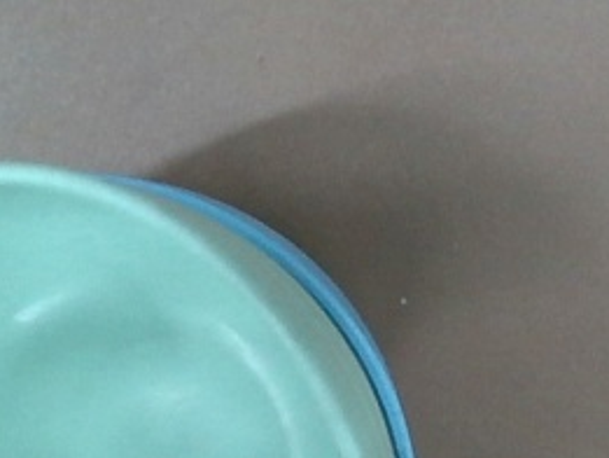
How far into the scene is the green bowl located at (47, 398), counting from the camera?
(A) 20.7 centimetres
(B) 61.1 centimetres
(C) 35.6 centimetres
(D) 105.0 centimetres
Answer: (A)
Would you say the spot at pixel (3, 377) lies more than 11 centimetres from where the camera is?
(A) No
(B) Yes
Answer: (B)
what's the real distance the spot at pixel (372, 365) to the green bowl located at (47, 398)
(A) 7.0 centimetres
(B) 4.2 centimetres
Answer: (A)
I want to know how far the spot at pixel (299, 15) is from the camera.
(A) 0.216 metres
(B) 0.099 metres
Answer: (A)
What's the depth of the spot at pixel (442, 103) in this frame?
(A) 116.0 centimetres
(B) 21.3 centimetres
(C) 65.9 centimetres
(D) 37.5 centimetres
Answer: (B)
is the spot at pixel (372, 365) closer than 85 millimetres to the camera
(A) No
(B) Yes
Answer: (A)
